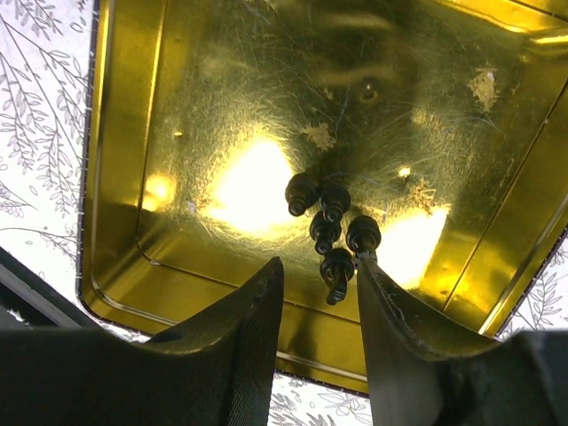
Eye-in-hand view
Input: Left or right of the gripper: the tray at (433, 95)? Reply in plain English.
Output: The answer is right.
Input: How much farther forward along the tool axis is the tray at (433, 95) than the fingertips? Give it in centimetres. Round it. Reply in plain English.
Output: 7 cm along the approach axis.
